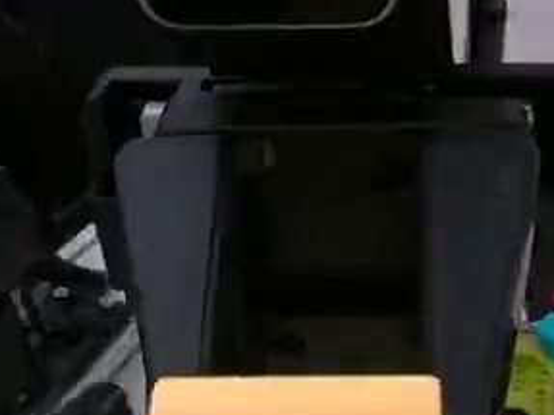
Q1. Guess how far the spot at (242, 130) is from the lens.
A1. approximately 14.0 centimetres

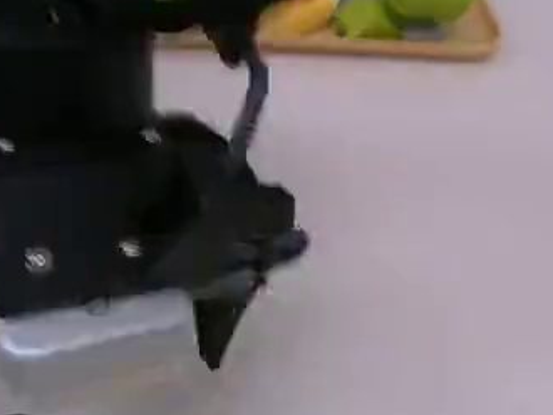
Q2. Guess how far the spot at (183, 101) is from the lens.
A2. approximately 42.5 centimetres

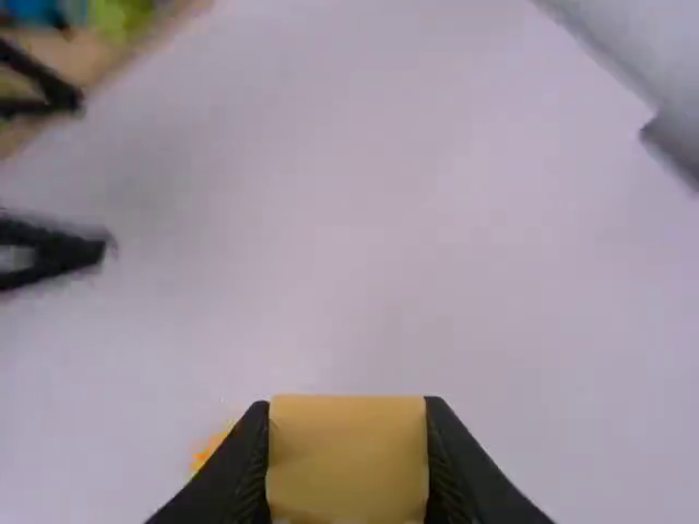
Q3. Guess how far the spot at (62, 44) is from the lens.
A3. approximately 35.8 centimetres

